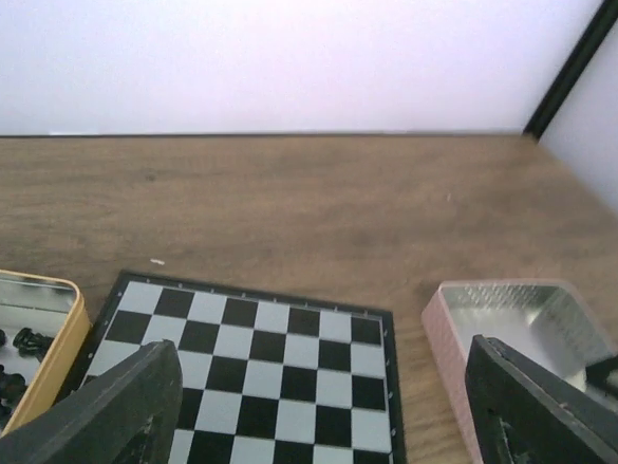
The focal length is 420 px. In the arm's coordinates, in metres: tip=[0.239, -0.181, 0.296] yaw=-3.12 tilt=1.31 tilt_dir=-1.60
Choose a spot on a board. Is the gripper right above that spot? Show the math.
Board: at (291, 376)
Going straight down, the gripper lands: below the image
Gap right in the image ~ 0.024 m
Gap up in the image ~ 0.136 m
Image right, in the arm's axes = (cos(yaw), sin(yaw)) = (cos(-3.12), sin(-3.12)) = (-1.000, -0.022)
Image up, in the arm's axes = (-sin(yaw), cos(yaw)) = (0.022, -1.000)
Move = gap right * image right + gap up * image up = 0.024 * (-1.000, -0.022) + 0.136 * (0.022, -1.000) = (-0.021, -0.137) m
Goal = tip + move = (0.239, -0.181) + (-0.021, -0.137) = (0.218, -0.318) m
Distance to move = sqrt((-0.021)**2 + (-0.137)**2) = 0.139 m
Lined up (within 0.02 m)? 0.139 >= 0.02, so no
